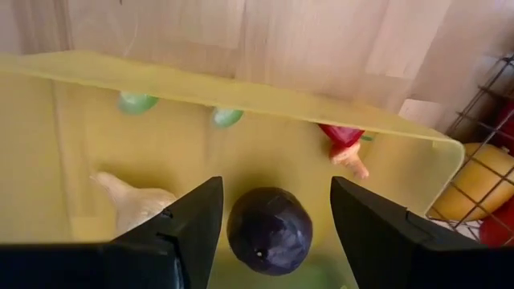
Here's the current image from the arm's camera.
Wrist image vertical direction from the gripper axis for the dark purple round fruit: down
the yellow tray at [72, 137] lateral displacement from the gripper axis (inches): 5.4 to the left
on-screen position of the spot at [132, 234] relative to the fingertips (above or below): below
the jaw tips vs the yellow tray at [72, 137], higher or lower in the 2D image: lower
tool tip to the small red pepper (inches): 4.1
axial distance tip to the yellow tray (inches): 2.9
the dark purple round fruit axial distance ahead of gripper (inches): 3.0
